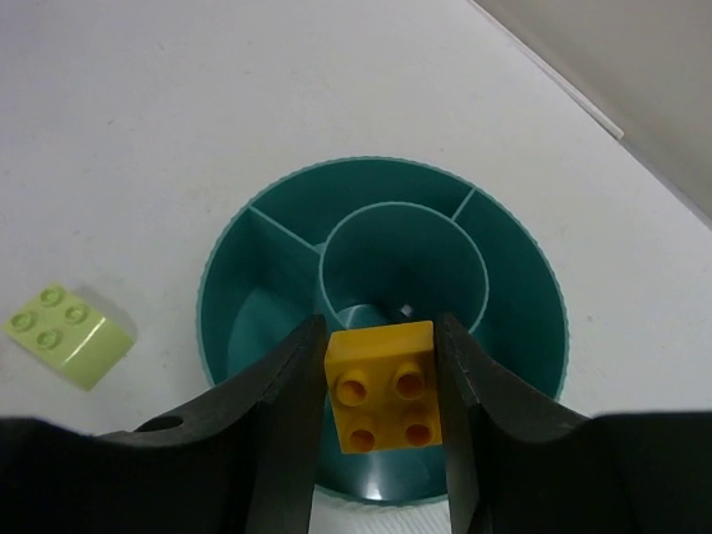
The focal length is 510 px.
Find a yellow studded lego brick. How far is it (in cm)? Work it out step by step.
Position in the image: (380, 369)
Edges: (376, 327), (389, 448)
Size in pixels = sqrt((389 - 376)**2 + (448 - 327)**2) = 122 px
Actual size ~ 3.3 cm
Depth = focal length * actual size / size in pixels = 510 * 3.3 / 122 = 13.8 cm
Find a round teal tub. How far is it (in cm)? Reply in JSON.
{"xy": [363, 242], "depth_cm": 21.3}
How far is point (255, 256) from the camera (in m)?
0.242
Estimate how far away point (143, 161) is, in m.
0.323
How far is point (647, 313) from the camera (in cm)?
33.5
